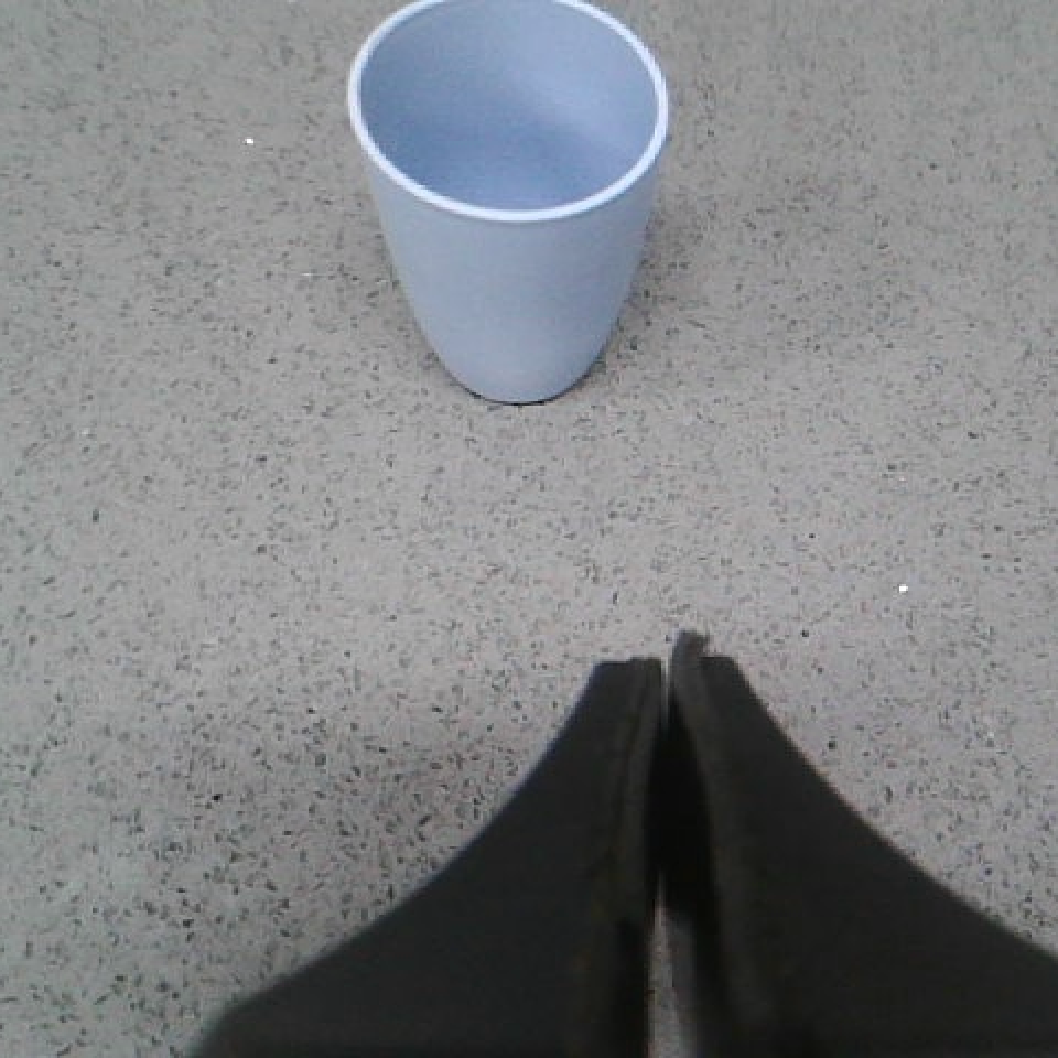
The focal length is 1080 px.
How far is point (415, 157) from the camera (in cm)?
30.6
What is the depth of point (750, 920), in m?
0.070
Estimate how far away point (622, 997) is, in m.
0.072
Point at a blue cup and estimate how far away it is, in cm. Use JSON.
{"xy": [508, 115], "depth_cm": 31.5}
